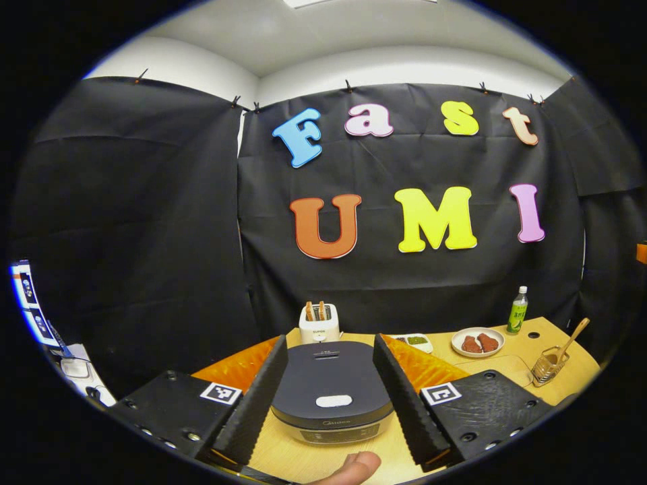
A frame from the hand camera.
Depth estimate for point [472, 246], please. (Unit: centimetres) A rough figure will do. Maybe 71 cm.
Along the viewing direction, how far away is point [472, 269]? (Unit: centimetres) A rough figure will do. About 70 cm.
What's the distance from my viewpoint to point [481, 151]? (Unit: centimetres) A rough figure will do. Roughly 69 cm.
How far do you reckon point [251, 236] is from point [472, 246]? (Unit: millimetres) Around 963 mm, point to point.
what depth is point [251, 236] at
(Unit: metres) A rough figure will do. Somewhere near 0.96 m.
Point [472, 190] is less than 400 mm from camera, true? no
